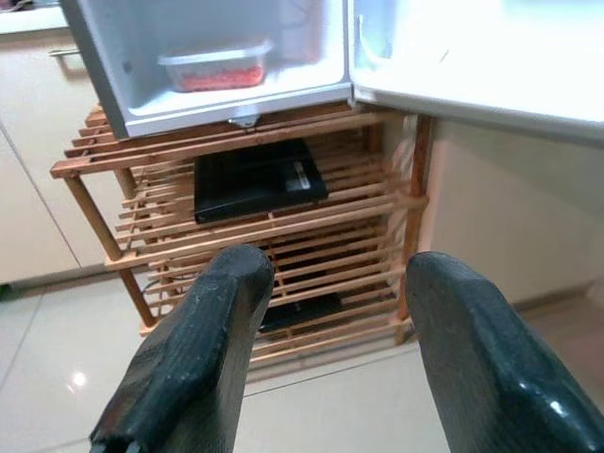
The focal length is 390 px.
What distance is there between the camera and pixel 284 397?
2.950ft

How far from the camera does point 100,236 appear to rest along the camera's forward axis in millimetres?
627

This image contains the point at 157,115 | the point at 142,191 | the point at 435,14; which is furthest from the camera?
the point at 142,191

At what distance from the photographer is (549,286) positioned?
0.96 metres

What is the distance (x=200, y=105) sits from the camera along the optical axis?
23.88 inches

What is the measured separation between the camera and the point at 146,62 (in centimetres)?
67.6

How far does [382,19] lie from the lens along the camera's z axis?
48.2 centimetres

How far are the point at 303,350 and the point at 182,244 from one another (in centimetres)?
42.7

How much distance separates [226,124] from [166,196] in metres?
0.28

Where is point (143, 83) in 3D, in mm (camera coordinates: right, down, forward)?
(-279, -247, 661)

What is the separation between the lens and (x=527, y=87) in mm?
397

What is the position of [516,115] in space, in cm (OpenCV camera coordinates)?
(21.6, -11.3, 39.0)

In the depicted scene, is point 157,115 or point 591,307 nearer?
point 157,115

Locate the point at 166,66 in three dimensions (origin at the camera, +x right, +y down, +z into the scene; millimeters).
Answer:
(-227, -261, 626)

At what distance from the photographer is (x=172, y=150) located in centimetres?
57.2

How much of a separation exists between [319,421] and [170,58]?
2.558ft

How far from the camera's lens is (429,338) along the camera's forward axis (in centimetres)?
9.0

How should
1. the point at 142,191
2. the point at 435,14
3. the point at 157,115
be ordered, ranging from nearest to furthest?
the point at 435,14 < the point at 157,115 < the point at 142,191

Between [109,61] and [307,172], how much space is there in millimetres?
385

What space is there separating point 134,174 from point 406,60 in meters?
0.65

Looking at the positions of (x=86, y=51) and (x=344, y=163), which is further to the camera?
(x=344, y=163)

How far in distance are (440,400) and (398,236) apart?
0.79m

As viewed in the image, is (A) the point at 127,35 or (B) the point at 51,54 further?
(B) the point at 51,54
